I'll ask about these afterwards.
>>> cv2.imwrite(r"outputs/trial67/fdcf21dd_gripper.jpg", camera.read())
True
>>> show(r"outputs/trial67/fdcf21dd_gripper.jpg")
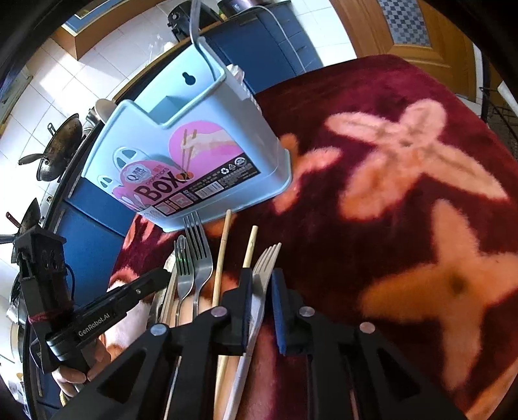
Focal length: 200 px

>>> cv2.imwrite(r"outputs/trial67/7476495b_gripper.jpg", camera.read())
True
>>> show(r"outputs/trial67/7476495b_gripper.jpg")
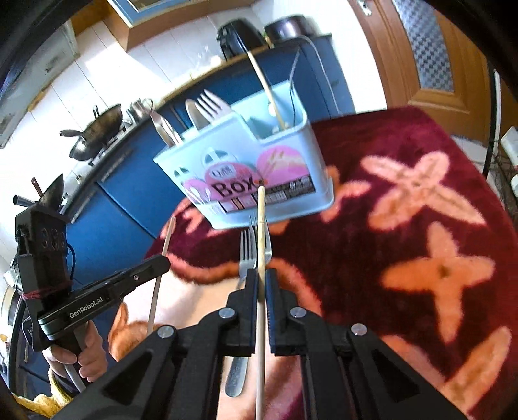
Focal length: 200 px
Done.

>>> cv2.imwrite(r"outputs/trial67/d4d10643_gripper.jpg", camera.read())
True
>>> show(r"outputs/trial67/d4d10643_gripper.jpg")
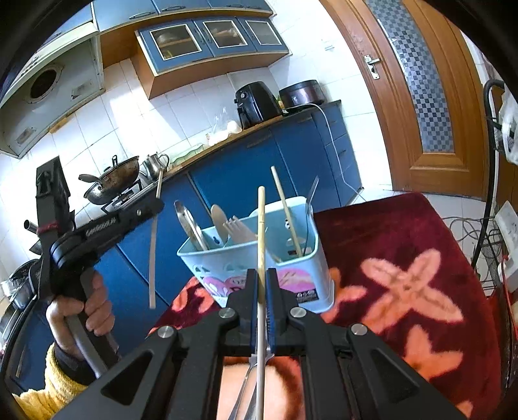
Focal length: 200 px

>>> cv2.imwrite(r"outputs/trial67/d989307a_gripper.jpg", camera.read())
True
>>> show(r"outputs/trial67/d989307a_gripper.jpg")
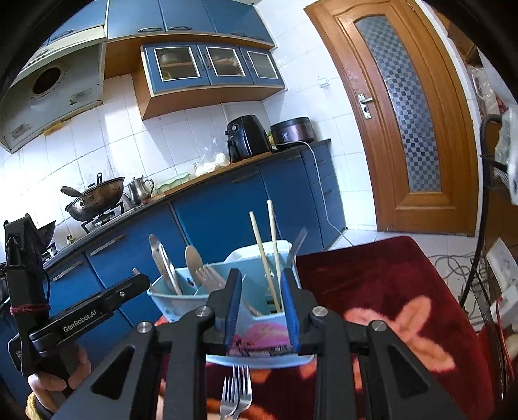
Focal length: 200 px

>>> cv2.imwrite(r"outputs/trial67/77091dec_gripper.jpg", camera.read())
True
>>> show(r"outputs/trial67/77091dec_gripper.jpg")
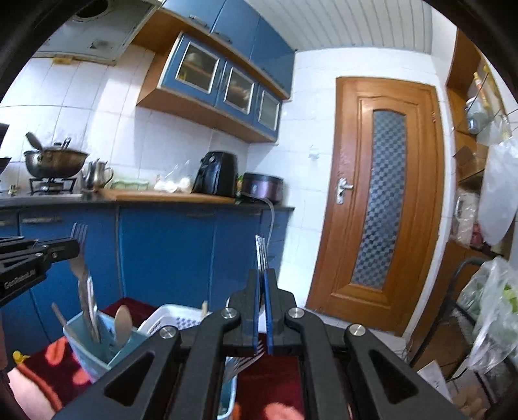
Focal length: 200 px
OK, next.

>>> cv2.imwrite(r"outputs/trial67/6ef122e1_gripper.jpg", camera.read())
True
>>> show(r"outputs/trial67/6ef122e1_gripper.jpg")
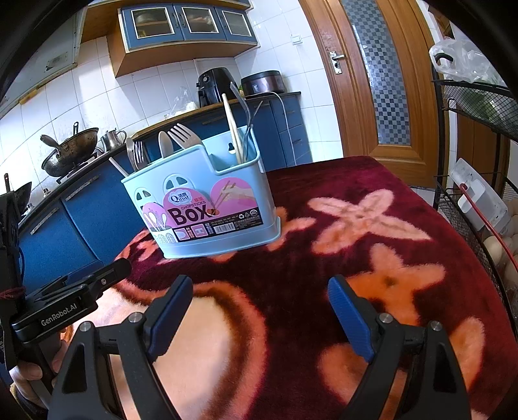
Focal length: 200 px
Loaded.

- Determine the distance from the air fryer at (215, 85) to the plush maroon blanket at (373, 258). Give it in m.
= 1.256
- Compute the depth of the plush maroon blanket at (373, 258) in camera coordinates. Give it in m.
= 0.168
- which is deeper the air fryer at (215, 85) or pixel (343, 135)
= pixel (343, 135)
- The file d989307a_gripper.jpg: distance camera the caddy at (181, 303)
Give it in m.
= 0.199
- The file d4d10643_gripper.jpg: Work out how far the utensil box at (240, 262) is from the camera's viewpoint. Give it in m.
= 0.229
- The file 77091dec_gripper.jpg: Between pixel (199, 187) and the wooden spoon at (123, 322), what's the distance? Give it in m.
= 1.085
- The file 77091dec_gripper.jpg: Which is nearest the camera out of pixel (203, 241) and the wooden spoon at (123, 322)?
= wooden spoon at (123, 322)
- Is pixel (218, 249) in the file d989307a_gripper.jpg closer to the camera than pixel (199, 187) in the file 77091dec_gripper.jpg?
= yes
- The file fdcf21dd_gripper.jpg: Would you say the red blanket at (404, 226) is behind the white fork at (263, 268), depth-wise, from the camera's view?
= no
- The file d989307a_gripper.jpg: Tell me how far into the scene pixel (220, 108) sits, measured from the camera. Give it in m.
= 1.345
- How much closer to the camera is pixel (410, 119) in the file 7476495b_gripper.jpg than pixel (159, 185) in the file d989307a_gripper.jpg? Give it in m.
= 0.849
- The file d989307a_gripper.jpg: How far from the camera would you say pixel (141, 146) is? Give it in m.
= 1.006
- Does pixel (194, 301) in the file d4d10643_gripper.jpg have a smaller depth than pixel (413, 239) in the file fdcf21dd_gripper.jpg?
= no
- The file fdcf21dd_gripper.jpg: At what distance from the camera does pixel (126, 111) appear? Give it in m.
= 0.095
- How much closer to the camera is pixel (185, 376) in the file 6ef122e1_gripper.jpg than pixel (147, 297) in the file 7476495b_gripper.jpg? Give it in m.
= 0.144
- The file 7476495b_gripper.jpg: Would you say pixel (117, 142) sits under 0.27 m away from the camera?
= no
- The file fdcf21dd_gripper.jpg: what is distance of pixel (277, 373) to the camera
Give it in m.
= 0.091
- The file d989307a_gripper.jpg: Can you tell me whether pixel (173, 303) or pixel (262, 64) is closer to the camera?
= pixel (173, 303)
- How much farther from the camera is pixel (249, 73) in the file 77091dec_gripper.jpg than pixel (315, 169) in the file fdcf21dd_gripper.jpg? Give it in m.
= 0.965
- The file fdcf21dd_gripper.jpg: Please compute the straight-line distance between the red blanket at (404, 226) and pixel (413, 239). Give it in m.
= 0.010
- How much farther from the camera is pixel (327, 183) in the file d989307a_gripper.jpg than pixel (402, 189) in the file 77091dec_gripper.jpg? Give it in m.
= 0.318
